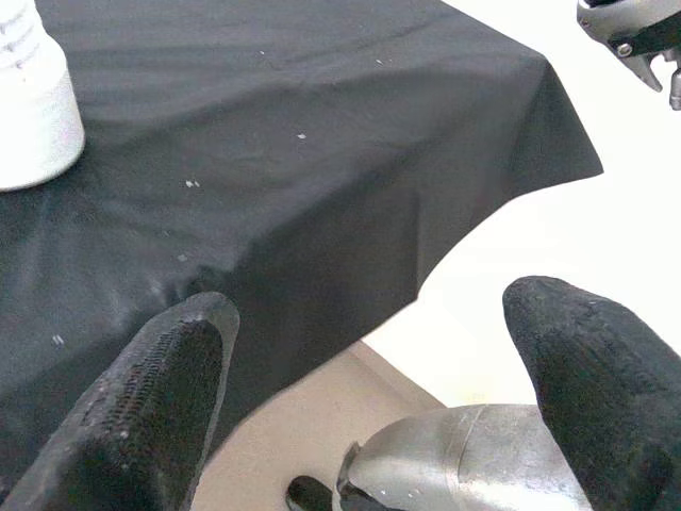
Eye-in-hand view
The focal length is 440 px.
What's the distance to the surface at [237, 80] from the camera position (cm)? 24.8
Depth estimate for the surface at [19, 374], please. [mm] 132
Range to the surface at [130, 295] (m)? 0.155
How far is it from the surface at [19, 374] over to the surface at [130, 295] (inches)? 1.6
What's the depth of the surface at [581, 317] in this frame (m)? 0.075
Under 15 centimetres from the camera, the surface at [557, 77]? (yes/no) No
